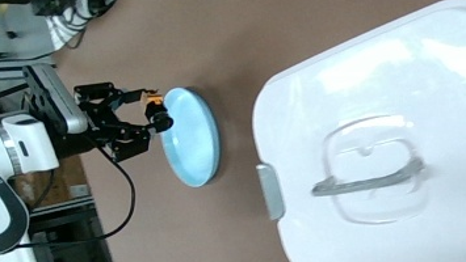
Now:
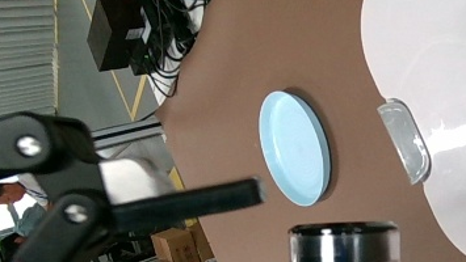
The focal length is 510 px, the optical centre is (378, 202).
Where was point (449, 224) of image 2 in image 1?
[291, 250]
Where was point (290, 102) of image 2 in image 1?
[192, 101]
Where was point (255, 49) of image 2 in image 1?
[167, 43]
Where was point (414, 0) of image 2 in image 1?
[289, 113]
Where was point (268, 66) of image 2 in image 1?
[177, 62]
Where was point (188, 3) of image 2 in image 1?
out of view
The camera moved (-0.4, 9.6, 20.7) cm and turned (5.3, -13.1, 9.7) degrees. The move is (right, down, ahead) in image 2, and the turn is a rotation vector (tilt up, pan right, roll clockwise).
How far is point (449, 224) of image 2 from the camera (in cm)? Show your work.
Match in image 1: (291, 250)
Lens distortion: small
Corrected for the turn = (291, 250) rotated by (-5.3, 13.1, -9.7) degrees = (421, 302)
Shift in y = 302 − 224 = 78 px
Pixels from centre = 302 − 202 = 100 px
Depth = (focal length × move down − pixels from centre × move ahead) ÷ shift = (510 × 9.6 − 100 × 20.7) ÷ 78 = (4896 − 2070) ÷ 78 = 2826 ÷ 78 = 36.2 cm
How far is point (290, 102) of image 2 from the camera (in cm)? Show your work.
Match in image 1: (192, 101)
Lens distortion: small
Corrected for the turn = (192, 101) rotated by (-5.3, 13.1, -9.7) degrees = (308, 174)
Shift in y = 174 − 102 = 72 px
Pixels from centre = 174 − 202 = -28 px
Depth = (focal length × move down − pixels from centre × move ahead) ÷ shift = (510 × 9.6 − (-28) × 20.7) ÷ 72 = (4896 − (-579.6)) ÷ 72 = 5475.6 ÷ 72 = 76.1 cm
